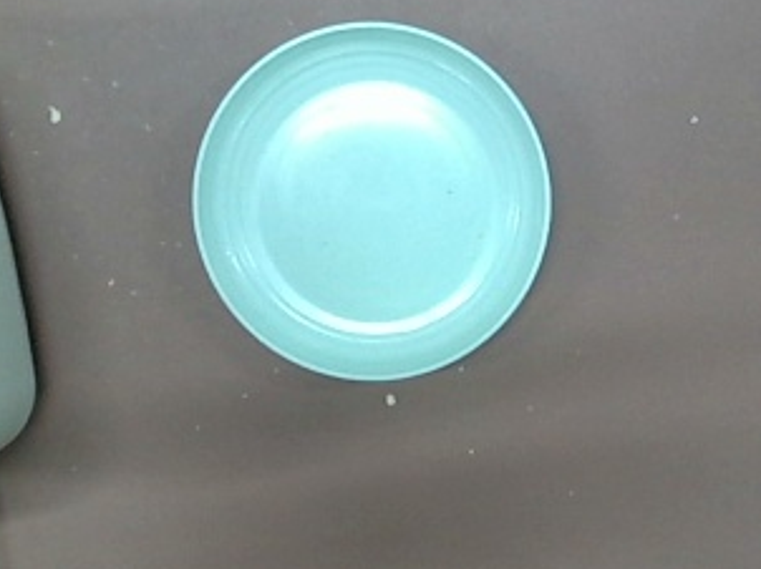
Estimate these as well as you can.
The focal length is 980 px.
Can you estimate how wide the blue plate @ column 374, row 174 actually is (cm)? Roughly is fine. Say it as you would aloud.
Twenty centimetres.
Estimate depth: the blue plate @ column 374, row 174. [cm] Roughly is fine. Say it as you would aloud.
Fifty-six centimetres.
